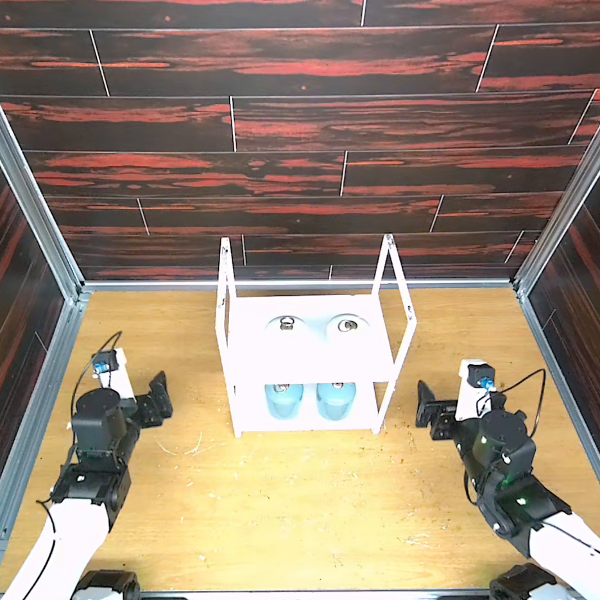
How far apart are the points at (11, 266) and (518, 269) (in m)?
1.224
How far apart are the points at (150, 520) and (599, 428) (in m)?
0.926
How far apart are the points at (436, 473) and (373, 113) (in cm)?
70.5
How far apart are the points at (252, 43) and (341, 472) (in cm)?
78.7
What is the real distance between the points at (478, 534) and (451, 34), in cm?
86.9
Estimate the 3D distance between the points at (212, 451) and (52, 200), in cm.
66.6
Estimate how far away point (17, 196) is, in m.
1.009
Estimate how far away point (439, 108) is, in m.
0.885
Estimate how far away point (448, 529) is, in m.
0.849
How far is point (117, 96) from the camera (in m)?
0.870
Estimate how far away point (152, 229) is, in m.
1.124
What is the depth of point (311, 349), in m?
0.957
